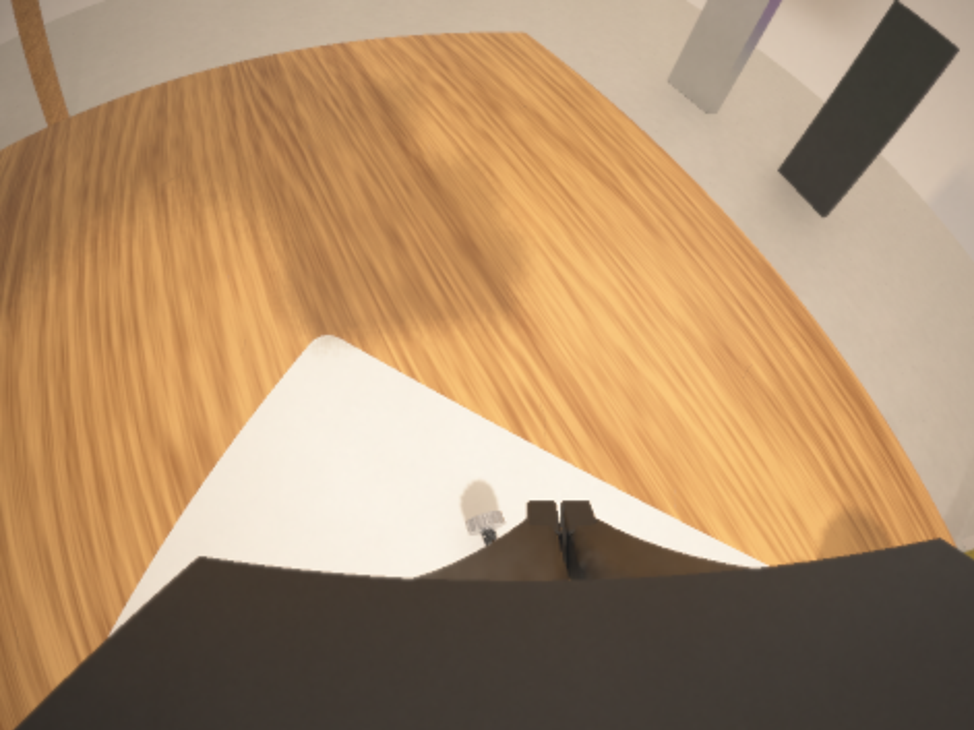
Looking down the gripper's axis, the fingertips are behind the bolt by 10.0 cm.
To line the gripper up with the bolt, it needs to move 2.6 cm left.
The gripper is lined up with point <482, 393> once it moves 3.1 cm left and 0.6 cm up.
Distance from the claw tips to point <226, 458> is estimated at 19.6 cm.
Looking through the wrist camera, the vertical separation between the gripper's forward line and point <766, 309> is 5.8 cm up.
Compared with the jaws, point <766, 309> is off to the right.
